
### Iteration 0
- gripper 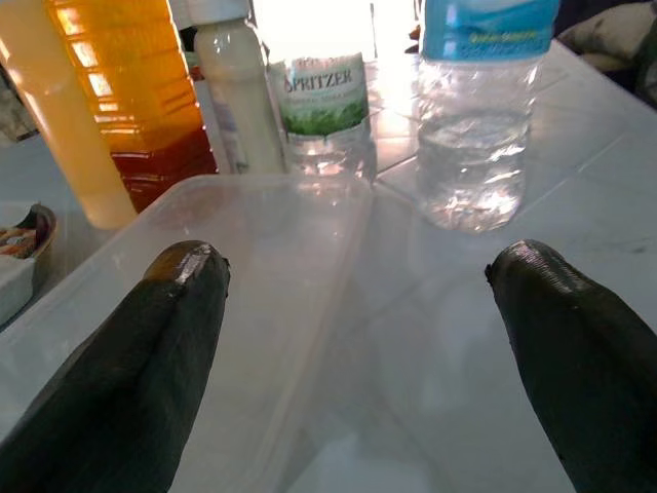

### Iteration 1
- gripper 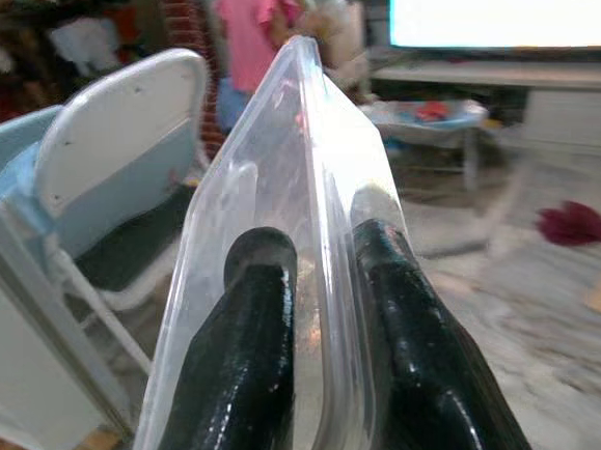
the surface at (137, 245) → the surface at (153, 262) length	6.7 centimeters.
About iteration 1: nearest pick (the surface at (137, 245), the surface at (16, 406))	The surface at (16, 406).
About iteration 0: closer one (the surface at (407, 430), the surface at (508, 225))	The surface at (407, 430).
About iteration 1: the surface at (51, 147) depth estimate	56.5 centimeters.
